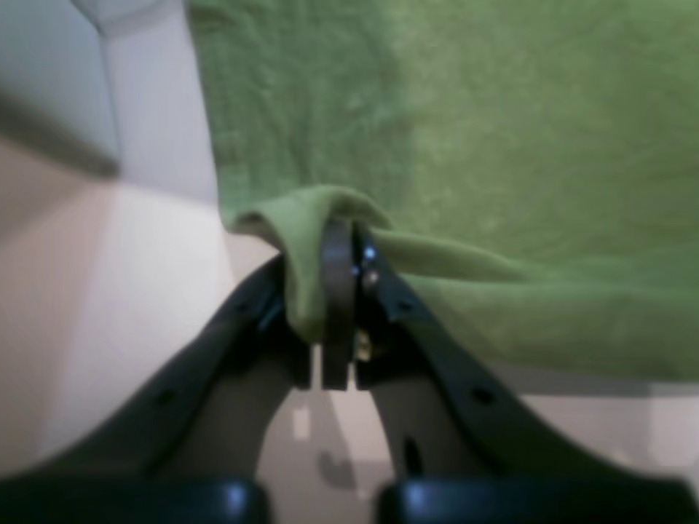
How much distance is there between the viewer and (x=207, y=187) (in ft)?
0.743

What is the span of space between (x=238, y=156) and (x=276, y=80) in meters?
0.045

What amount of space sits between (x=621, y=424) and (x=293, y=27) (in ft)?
0.826

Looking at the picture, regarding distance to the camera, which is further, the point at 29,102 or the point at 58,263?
the point at 58,263

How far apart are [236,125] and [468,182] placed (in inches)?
4.86

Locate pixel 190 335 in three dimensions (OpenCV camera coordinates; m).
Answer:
(-0.089, 0.041, 0.216)

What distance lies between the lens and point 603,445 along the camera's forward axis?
17.8 centimetres

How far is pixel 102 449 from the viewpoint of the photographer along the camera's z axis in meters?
0.050

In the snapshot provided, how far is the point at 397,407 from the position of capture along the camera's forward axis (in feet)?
0.278

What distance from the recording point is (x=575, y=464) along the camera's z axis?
0.051 meters

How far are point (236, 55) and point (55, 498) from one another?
8.97 inches

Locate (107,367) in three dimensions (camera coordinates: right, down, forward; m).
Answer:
(-0.141, 0.061, 0.221)

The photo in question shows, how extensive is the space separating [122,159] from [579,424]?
285 millimetres

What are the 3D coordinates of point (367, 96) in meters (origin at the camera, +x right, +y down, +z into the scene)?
(0.009, -0.085, 0.204)

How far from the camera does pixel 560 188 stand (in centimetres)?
19.2

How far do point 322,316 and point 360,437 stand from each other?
0.123 m

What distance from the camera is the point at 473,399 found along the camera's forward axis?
0.061 m

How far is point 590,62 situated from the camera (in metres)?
0.199

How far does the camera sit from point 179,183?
230 millimetres
